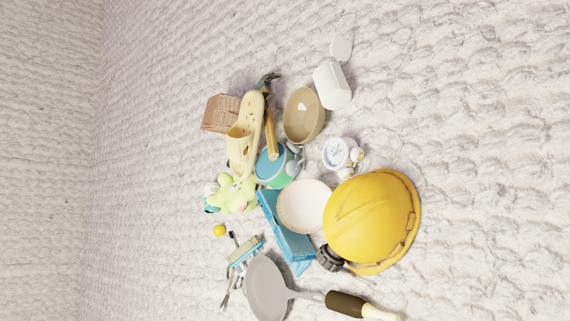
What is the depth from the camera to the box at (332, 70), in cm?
100.8
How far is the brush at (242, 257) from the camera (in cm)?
121.1
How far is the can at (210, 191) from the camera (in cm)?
141.1
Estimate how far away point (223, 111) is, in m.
1.25
